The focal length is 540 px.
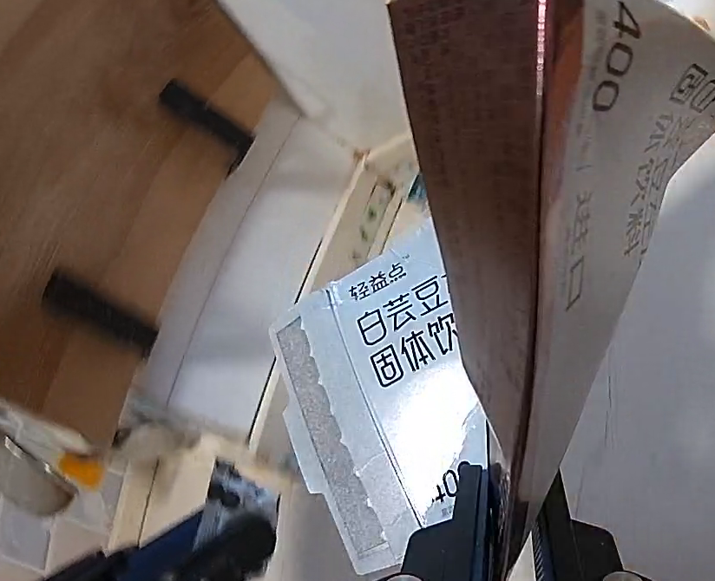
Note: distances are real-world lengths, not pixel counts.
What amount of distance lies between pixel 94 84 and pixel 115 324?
146mm

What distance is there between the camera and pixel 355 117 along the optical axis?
40.7 centimetres

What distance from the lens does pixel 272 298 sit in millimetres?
394

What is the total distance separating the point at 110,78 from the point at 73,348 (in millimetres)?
162

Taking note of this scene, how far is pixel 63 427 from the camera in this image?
280 mm

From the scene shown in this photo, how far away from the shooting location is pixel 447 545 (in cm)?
8.7

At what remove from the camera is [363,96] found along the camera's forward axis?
1.285ft

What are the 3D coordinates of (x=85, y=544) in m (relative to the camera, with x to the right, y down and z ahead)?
(-0.465, 0.380, 0.725)

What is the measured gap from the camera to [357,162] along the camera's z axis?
1.428 feet

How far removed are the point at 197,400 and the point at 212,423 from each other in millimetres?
19

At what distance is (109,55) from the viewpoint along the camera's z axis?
0.962 ft

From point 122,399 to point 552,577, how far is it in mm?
293

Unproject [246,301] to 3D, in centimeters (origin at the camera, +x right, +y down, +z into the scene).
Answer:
(-8.0, 0.7, 38.5)

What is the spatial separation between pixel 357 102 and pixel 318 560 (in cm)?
31.9

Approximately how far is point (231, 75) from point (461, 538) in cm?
35.2

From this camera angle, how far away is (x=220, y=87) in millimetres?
353

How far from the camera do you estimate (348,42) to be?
1.188 feet

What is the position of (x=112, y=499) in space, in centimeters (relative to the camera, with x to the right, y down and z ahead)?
(-41.4, 31.5, 76.3)
